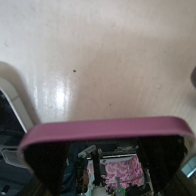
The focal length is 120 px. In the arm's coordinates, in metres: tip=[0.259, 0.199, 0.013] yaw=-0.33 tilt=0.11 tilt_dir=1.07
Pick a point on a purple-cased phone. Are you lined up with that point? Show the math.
Purple-cased phone: at (106, 127)
Where the gripper would land: (110, 156)
Offset right in the picture ≈ -0.002 m
Offset up in the picture ≈ 0.052 m
Picture right, in the arm's axes = (cos(yaw), sin(yaw)) = (cos(-0.33), sin(-0.33)) = (0.946, -0.324)
Picture up, in the arm's axes = (-sin(yaw), cos(yaw)) = (0.324, 0.946)
Move = offset right × picture right + offset up × picture up = -0.002 × (0.946, -0.324) + 0.052 × (0.324, 0.946) = (0.015, 0.050) m
Target = tip + move = (0.259, 0.199) + (0.015, 0.050) = (0.274, 0.249) m
Distance to move = √(0.015² + 0.050²) = 0.052 m
Lined up (within 0.02 m)? 0.052 ≥ 0.02, so no
